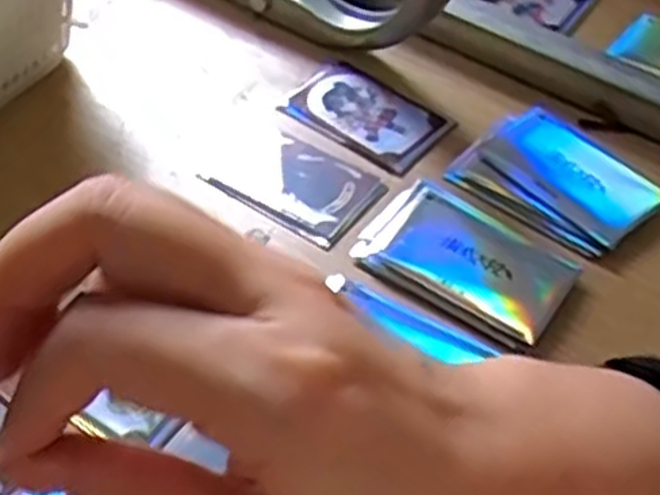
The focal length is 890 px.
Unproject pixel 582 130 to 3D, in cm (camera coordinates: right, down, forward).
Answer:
(14.9, -6.9, 53.9)

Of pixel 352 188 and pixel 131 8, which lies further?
pixel 131 8

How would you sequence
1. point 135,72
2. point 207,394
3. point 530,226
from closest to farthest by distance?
point 207,394 < point 530,226 < point 135,72

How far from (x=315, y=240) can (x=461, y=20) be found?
192mm

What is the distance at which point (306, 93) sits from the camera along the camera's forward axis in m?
0.560

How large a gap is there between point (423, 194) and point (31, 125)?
0.790 feet

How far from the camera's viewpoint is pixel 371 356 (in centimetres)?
18.4

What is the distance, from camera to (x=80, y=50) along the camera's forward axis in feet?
1.917

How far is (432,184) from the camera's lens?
0.505 meters

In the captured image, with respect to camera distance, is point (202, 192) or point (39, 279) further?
point (202, 192)

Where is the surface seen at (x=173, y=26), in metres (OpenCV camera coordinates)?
(-0.108, -0.152, 0.615)

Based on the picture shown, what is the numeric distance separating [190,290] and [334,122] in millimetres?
375

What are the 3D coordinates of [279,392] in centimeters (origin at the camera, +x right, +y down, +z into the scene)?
(-0.9, 2.7, 16.6)

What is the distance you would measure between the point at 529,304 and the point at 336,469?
0.292 meters

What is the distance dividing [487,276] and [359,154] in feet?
0.372

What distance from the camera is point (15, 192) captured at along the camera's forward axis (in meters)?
0.496

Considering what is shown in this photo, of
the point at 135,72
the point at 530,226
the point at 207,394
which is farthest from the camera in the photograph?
the point at 135,72

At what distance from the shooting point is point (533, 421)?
8.93 inches

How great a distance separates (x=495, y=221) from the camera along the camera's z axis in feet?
1.616

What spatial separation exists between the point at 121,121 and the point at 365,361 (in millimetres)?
399

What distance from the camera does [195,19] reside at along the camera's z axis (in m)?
0.621

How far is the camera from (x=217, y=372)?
16.5 cm

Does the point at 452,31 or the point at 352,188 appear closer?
the point at 352,188
